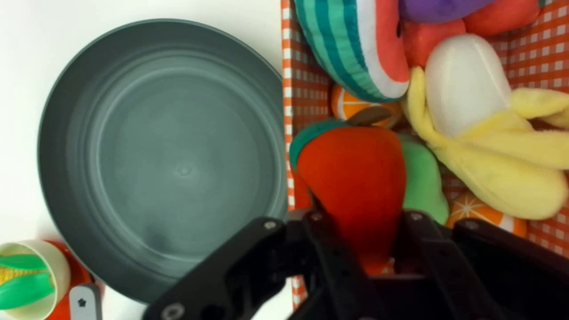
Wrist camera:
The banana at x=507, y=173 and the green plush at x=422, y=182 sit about 4.8 centimeters from each other.
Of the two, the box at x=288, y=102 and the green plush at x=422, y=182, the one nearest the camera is the box.
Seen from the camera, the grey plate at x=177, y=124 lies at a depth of 30.0 centimeters.
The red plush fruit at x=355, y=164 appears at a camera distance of 13.6 centimeters.
